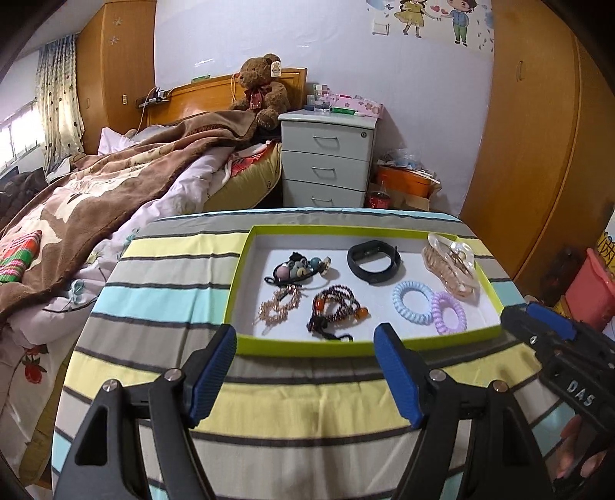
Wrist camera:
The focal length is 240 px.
1. Need to know if the green-edged tray at pixel (246, 246) is further from the camera than the spot at (415, 373).
Options: Yes | No
Yes
2. How far does the black wristband at pixel (373, 260) lie from the point of view of this shot?
Options: 0.282 m | 0.468 m
0.282 m
3. Which has the larger distance to the camera, the spot at (313, 448) or the spot at (175, 286)?
Options: the spot at (175, 286) | the spot at (313, 448)
the spot at (175, 286)
4. What's the depth of the spot at (378, 77) in this frame?
Options: 3.946 m | 0.953 m | 1.940 m
0.953 m
5. Tell me how far into the scene the striped table at pixel (162, 277) sits, measured from the camera.
Options: 0.155 m | 0.096 m | 0.409 m | 0.252 m
0.252 m
6. Work out how far the spot at (387, 424) is from the camera's viewpoint.
Options: 0.293 m | 1.210 m | 0.144 m | 0.596 m
0.144 m
7. Which of the spot at (433, 167) and the spot at (327, 136) is at the front, depth-wise?
Options: the spot at (327, 136) | the spot at (433, 167)
the spot at (327, 136)
